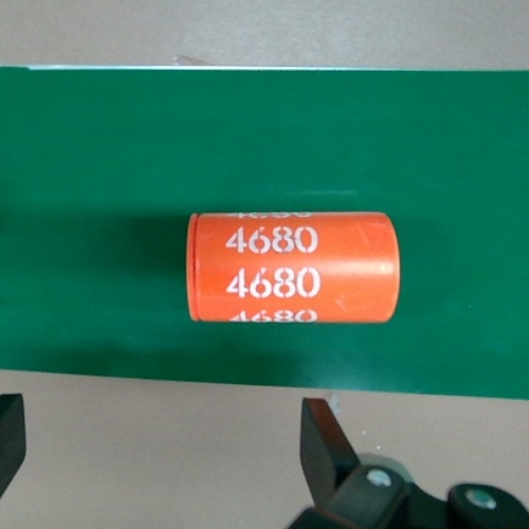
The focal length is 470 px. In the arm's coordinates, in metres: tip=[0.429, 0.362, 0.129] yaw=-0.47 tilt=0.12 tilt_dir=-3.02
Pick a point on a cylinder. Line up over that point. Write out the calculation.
Cylinder: at (290, 267)
Going straight down, the gripper lands at: (187, 337)
Offset right in the image ≈ 0.043 m
Offset up in the image ≈ 0.045 m
Image right, in the arm's axes = (cos(yaw), sin(yaw)) = (cos(-0.47), sin(-0.47)) = (0.892, -0.453)
Image up, in the arm's axes = (-sin(yaw), cos(yaw)) = (0.453, 0.892)
Move = offset right × image right + offset up × image up = 0.043 × (0.892, -0.453) + 0.045 × (0.453, 0.892) = (0.059, 0.021) m
Target = tip + move = (0.429, 0.362) + (0.059, 0.021) = (0.488, 0.383) m
Length of the move = √(0.059² + 0.021²) = 0.063 m
Lined up already (within 0.02 m)? 0.063 ≥ 0.02, so no
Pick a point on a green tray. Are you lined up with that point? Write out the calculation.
Green tray: at (82, 168)
Going straight down, the gripper lands at: (187, 337)
Offset right in the image ≈ -0.047 m
Offset up in the image ≈ 0.082 m
Image right, in the arm's axes = (cos(yaw), sin(yaw)) = (cos(-0.47), sin(-0.47)) = (0.892, -0.453)
Image up, in the arm's axes = (-sin(yaw), cos(yaw)) = (0.453, 0.892)
Move = offset right × image right + offset up × image up = -0.047 × (0.892, -0.453) + 0.082 × (0.453, 0.892) = (-0.005, 0.094) m
Target = tip + move = (0.429, 0.362) + (-0.005, 0.094) = (0.424, 0.456) m
Length of the move = √((-0.005)² + 0.094²) = 0.094 m
Lined up (within 0.02 m)? 0.094 ≥ 0.02, so no
